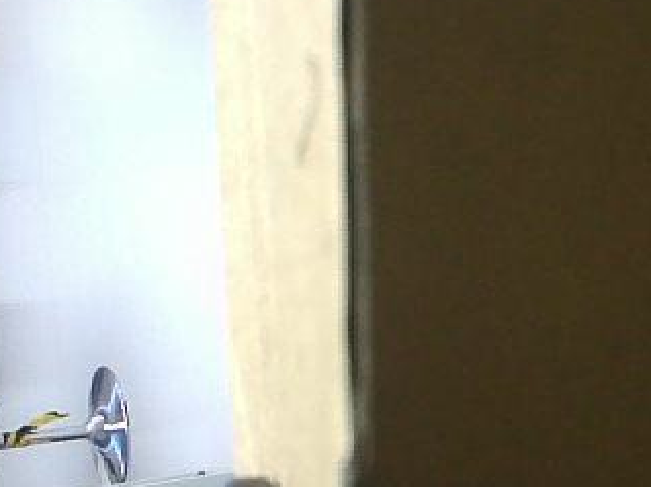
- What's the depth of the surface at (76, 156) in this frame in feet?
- about 10.1 ft
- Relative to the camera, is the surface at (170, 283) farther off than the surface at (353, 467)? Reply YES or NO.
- YES
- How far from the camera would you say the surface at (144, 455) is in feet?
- about 8.9 ft
